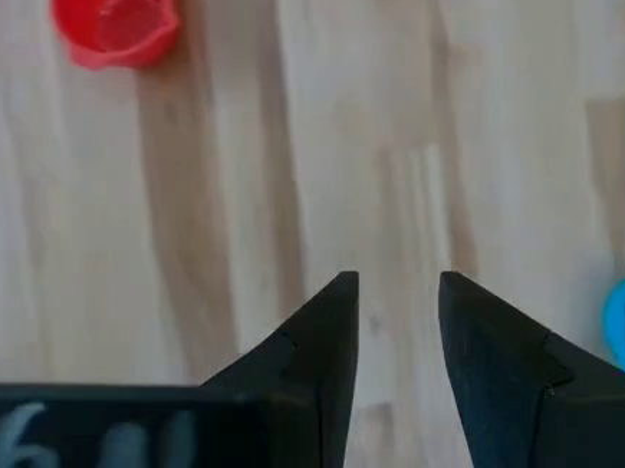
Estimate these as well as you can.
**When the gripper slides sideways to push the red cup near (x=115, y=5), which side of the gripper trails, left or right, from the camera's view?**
Right

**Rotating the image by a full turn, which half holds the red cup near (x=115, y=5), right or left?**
Left

